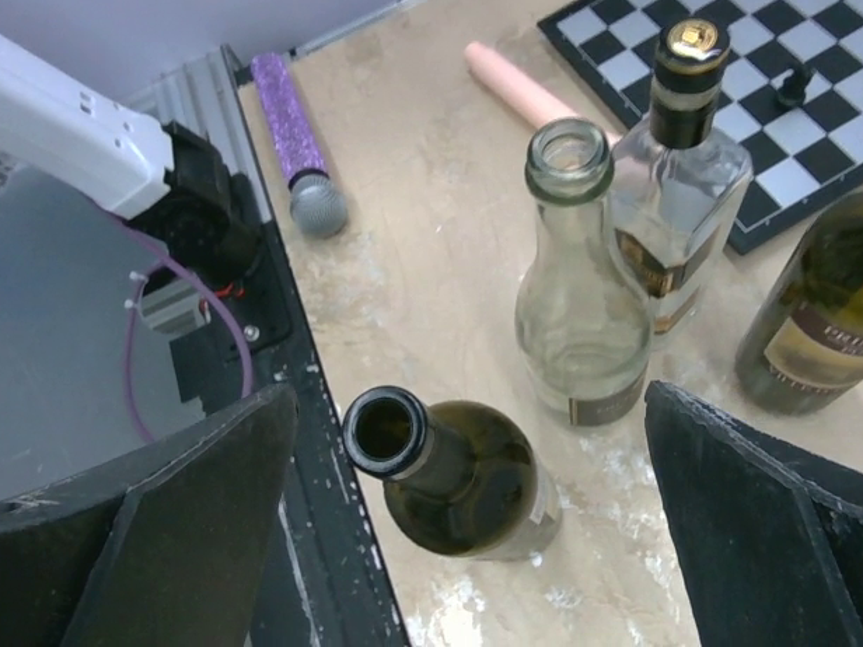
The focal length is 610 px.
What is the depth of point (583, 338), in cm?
31.0
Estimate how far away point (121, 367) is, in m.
0.56
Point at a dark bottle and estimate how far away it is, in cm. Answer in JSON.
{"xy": [471, 493], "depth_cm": 25.3}
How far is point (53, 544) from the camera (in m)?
0.06
